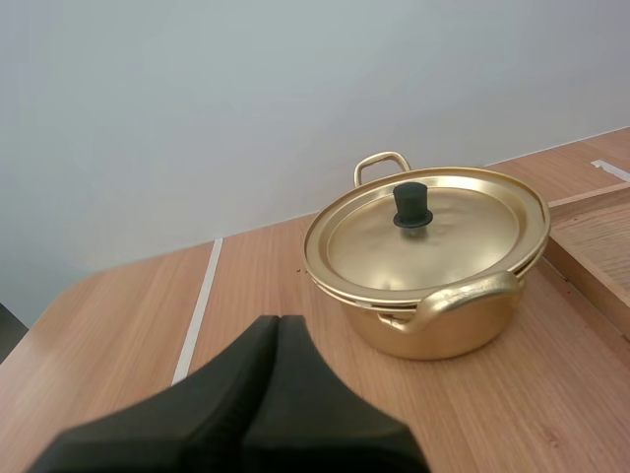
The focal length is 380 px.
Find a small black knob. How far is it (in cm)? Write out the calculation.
Position in the image: (411, 205)
Edges: (412, 182), (413, 227)
Span in pixels = √((413 − 412)² + (227 − 182)²) = 45 px
Physical span ≈ 3.2 cm
Distance from the camera = focal length × physical span ÷ span in pixels = 380 × 3.2 ÷ 45 = 27.0 cm
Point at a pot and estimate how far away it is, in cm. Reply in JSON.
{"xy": [437, 316], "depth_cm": 19.1}
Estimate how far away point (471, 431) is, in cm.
21.5
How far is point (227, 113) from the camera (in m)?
0.418
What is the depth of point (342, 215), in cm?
32.2
